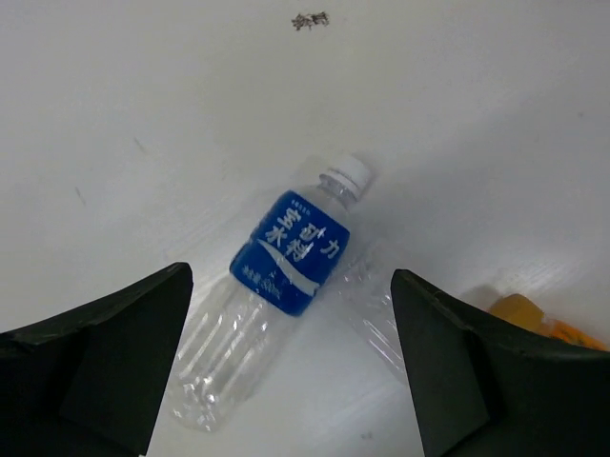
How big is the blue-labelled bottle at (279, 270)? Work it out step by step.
True size ~ 24.2 cm
Opposite edges: (179, 418), (355, 159)
Size in pixels = sqrt((355 - 179)**2 + (418 - 159)**2) = 313 px
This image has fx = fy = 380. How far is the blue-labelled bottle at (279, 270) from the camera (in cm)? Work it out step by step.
Depth = focal length * true size / size in pixels = 380 * 24.2 / 313 = 29.4 cm
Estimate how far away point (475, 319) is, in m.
0.09
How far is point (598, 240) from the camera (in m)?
0.29
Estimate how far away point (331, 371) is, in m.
0.29
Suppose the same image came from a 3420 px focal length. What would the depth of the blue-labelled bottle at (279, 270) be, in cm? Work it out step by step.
Depth = focal length * true size / size in pixels = 3420 * 24.2 / 313 = 264.4 cm
